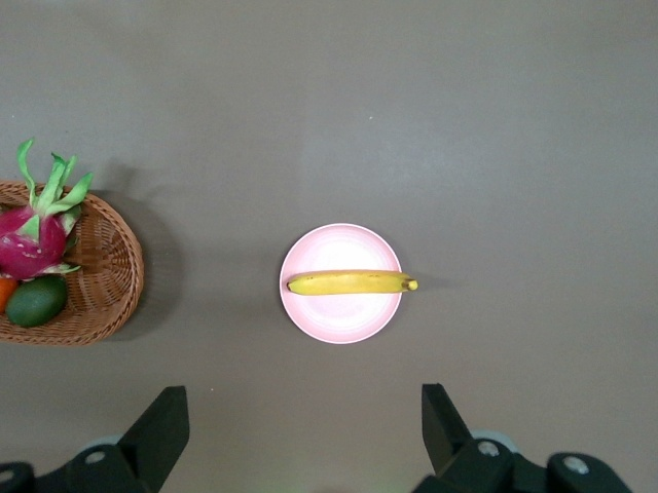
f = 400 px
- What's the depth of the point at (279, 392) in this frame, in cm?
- Around 67.7 cm.
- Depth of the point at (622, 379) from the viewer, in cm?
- Around 67.7 cm.
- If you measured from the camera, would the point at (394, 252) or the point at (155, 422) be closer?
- The point at (155, 422).
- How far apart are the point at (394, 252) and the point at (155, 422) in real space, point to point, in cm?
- Around 55.4 cm.
